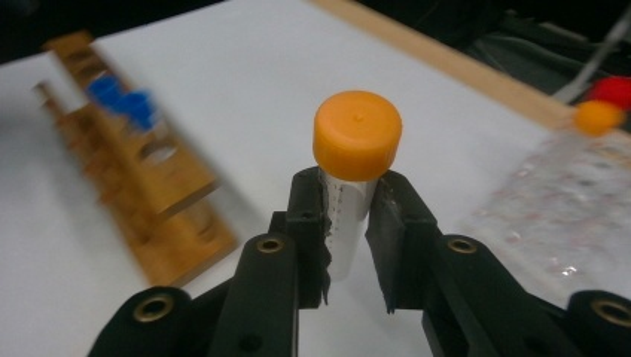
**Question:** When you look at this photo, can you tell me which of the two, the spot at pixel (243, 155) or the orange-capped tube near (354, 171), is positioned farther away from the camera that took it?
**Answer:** The spot at pixel (243, 155)

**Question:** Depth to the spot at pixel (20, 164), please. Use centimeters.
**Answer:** 31.1 cm

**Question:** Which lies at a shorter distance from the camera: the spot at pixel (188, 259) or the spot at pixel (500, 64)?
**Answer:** The spot at pixel (188, 259)

